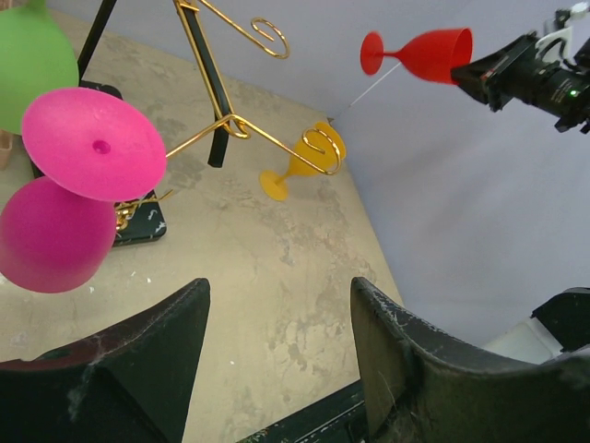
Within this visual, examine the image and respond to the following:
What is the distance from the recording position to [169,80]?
2.238 feet

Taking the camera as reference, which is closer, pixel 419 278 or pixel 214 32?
pixel 214 32

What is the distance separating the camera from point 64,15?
22.96 inches

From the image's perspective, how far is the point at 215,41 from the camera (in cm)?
73.6

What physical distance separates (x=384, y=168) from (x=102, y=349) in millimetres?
975

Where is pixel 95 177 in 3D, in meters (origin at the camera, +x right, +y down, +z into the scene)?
(-0.112, -0.026, 0.195)

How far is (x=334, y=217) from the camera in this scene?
2.819ft

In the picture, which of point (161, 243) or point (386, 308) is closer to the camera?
point (386, 308)

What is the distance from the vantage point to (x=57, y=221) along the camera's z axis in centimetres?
24.1

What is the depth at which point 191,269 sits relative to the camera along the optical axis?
534 mm

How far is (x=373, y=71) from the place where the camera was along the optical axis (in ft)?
2.156

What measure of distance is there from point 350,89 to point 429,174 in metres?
0.339

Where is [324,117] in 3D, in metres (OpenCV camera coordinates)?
(0.076, -0.320, 1.075)

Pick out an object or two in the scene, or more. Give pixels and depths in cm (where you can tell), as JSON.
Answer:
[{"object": "rack", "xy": [208, 74], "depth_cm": 30.5}, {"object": "magenta glass", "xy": [83, 185]}]

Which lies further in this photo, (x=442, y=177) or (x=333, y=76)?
(x=333, y=76)

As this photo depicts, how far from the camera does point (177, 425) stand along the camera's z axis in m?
0.107

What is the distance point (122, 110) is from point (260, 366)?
0.432 metres

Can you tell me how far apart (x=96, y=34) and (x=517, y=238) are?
2.732 feet
